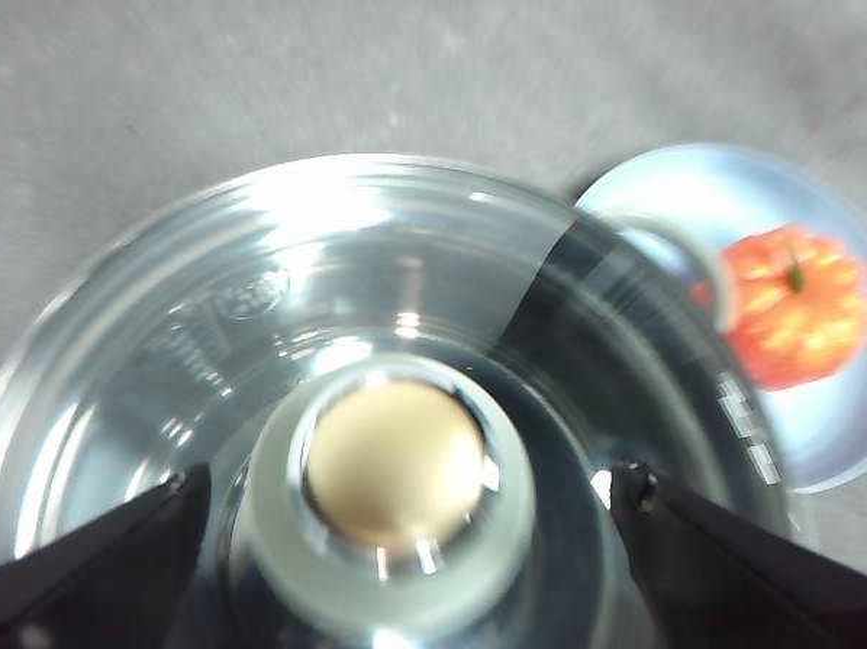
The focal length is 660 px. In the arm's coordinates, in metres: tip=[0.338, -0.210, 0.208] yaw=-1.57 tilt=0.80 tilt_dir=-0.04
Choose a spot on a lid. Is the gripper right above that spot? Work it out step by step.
Lid: pixel (231, 377)
Where the gripper would land: (413, 482)
Offset right in the picture ≈ -0.065 m
Offset up in the picture ≈ 0.065 m
Picture right, in the arm's axes = (cos(yaw), sin(yaw)) = (cos(-1.57), sin(-1.57)) = (0.001, -1.000)
Picture up, in the arm's axes = (-sin(yaw), cos(yaw)) = (1.000, 0.001)
Move = offset right × picture right + offset up × picture up = -0.065 × (0.001, -1.000) + 0.065 × (1.000, 0.001) = (0.065, 0.065) m
New position = tip + move = (0.338, -0.210) + (0.065, 0.065) = (0.403, -0.145) m
Distance to move = √(0.065² + 0.065²) = 0.092 m
Lined up (within 0.02 m)? 0.092 ≥ 0.02, so no
